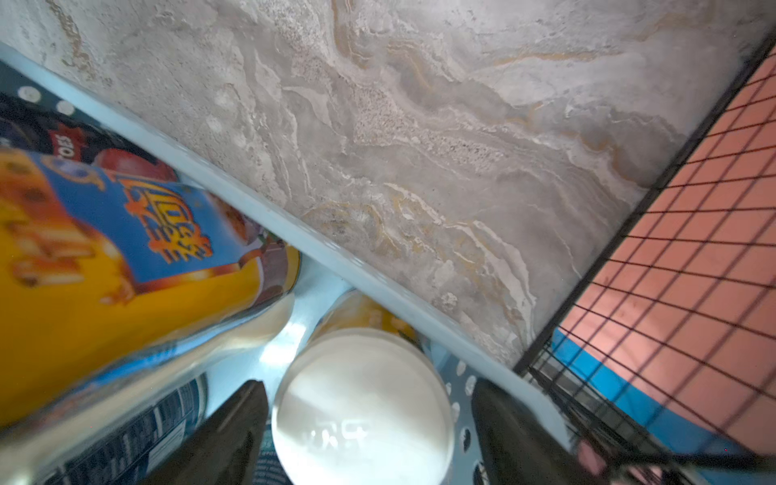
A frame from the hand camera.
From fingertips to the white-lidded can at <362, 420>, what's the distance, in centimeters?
~1.4 centimeters.
